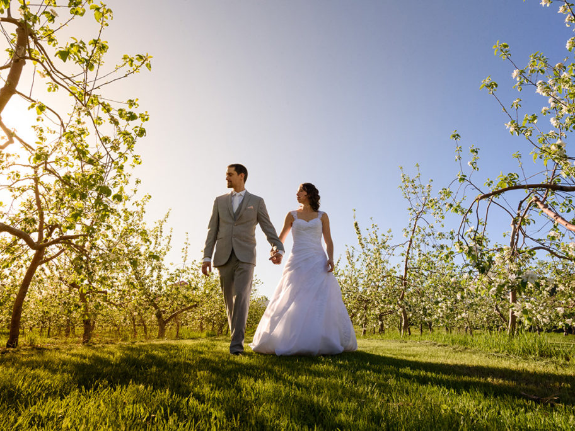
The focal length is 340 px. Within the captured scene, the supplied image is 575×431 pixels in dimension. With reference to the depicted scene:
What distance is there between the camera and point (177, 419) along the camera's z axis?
2431 mm

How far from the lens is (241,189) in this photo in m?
6.78

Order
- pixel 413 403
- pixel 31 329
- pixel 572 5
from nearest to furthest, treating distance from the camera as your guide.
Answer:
pixel 413 403 < pixel 572 5 < pixel 31 329

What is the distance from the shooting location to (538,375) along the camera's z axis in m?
4.59

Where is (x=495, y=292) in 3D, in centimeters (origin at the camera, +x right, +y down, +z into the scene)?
(246, 91, 388)

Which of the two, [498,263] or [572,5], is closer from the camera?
[498,263]

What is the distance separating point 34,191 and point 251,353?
6.80 m

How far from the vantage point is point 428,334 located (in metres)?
13.1

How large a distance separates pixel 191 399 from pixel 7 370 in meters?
2.62

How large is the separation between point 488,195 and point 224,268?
4.50 meters

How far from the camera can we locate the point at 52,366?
4.39 metres

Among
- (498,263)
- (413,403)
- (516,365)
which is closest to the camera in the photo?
(413,403)

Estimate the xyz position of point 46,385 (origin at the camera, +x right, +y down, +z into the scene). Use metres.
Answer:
(-2.21, 1.58, 3.21)

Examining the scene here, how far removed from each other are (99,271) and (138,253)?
1809 millimetres

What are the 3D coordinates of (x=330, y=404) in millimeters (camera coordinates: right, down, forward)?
(354, 1565, 2776)

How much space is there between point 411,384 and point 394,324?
39.9 meters

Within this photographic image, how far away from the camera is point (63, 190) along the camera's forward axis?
20.8 feet

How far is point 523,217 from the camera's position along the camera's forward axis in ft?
17.6

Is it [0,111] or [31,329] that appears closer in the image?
[0,111]

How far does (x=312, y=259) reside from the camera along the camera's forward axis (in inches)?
275

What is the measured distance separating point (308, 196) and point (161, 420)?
5576 millimetres

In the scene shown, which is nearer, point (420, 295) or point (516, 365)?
point (516, 365)

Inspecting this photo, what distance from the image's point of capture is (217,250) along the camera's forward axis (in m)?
6.40
